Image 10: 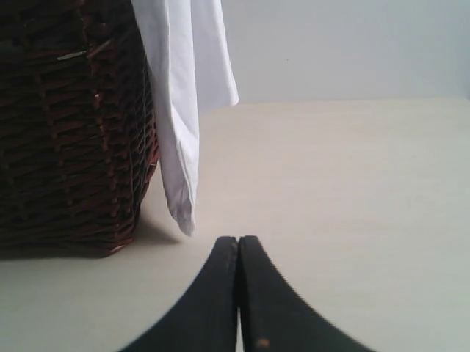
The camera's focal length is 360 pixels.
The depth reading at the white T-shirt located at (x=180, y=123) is 12.2 inches.
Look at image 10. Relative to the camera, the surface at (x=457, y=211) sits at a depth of 17.0 inches.
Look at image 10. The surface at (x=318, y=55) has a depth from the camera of 24.9 inches.
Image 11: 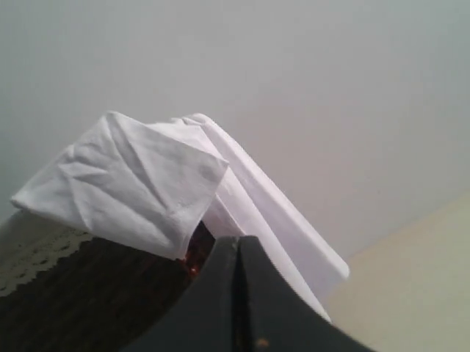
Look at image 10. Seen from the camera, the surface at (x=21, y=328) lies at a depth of 11.4 inches.
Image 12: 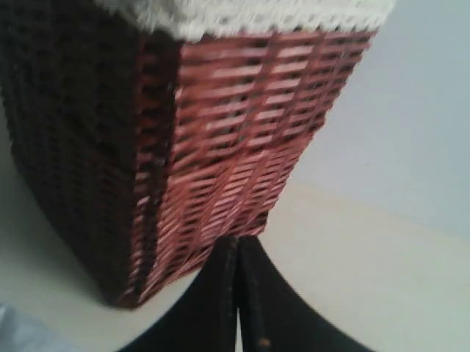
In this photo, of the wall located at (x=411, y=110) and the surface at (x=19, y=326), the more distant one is the wall located at (x=411, y=110).
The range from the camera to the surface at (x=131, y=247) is 11.9 inches.
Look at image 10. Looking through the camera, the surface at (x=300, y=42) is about 24.4 inches away.
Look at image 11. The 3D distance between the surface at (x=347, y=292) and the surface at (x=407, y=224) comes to 7.2 inches.
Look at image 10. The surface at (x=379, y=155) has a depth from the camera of 21.1 inches.
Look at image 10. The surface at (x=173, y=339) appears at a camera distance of 2.5 inches.
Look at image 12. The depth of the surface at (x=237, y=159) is 12.0 inches.
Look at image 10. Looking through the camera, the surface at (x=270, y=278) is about 3.5 inches away.
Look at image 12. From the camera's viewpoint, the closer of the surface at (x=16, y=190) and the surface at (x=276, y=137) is the surface at (x=276, y=137).
